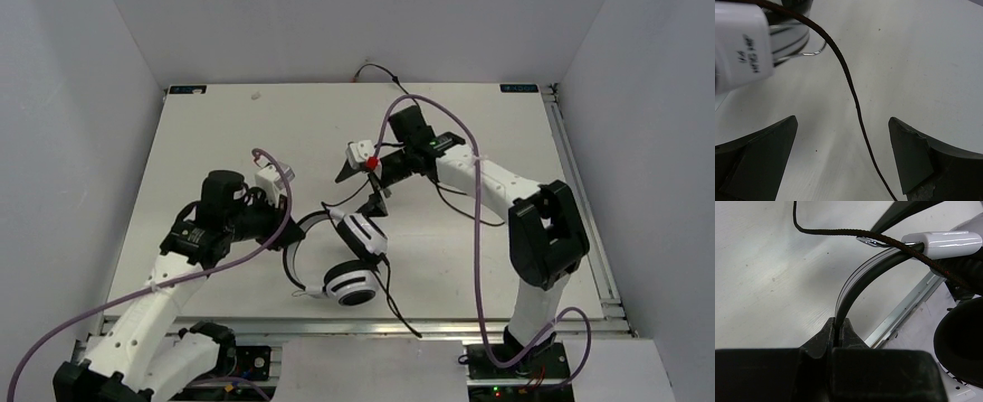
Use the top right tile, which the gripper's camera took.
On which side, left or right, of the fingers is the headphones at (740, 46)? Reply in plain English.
With the gripper as reference, the headphones at (740, 46) sits to the left.
